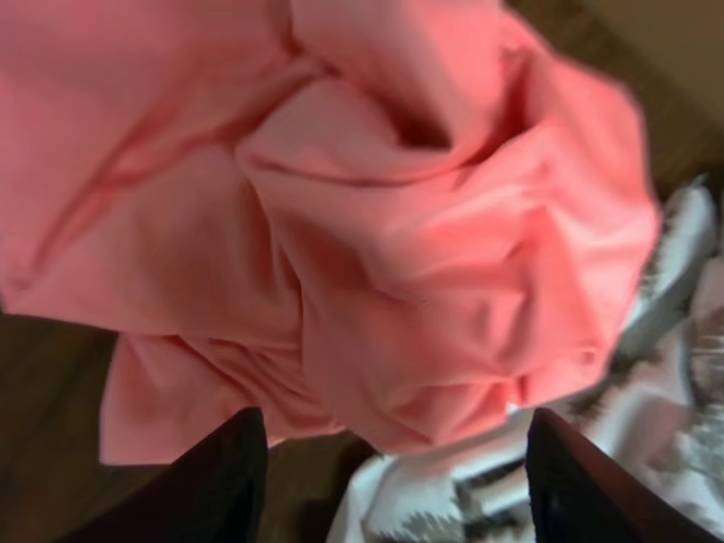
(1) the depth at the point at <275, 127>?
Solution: Depth: 13.0 centimetres.
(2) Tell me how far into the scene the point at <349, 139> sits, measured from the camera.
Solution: 12.3 centimetres from the camera.
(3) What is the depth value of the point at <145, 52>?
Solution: 16.4 centimetres.
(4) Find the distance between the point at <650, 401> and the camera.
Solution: Somewhere near 15.4 centimetres.
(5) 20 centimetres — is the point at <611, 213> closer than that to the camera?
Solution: yes
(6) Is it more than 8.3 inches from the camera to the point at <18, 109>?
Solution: no
